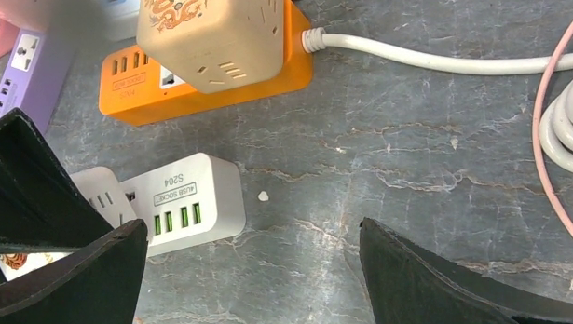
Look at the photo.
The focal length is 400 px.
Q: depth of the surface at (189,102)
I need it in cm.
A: 27.2
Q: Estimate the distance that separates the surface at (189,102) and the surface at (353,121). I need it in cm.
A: 11.2
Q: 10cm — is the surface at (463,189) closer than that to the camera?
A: Nope.
